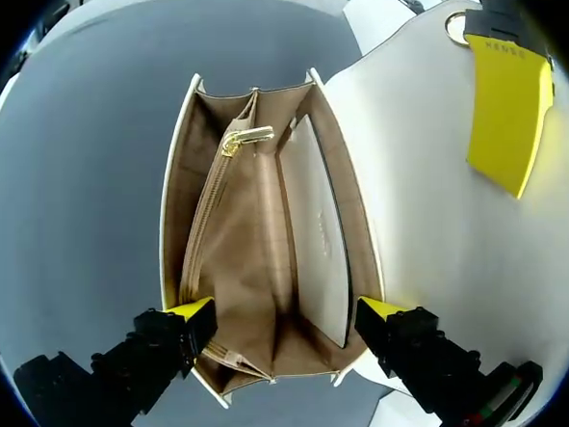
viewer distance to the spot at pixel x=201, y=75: 20.1 cm
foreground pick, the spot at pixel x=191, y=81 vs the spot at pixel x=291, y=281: the spot at pixel x=291, y=281
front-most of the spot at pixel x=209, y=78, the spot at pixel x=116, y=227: the spot at pixel x=116, y=227
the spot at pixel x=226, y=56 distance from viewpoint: 21.5 cm
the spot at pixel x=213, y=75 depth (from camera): 20.7 cm
